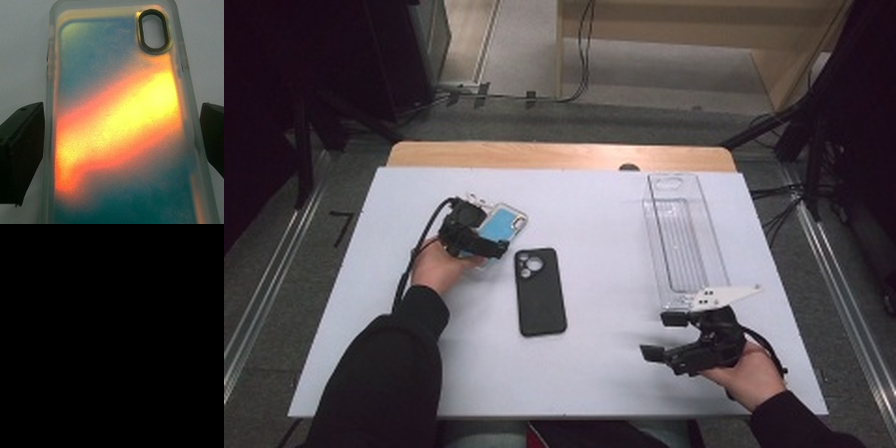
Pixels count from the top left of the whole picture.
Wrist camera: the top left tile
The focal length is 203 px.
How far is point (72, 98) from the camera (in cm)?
9.3
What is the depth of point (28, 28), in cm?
12.9
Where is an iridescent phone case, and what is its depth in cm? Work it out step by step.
Pixel: (122, 131)
Opposite edges: (46, 112), (196, 112)
Apparent span = 196 - 46 = 150 px
Real span: about 6.8 cm
Depth = focal length * real span / apparent span = 203 * 6.8 / 150 = 9.2 cm
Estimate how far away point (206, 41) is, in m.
0.125
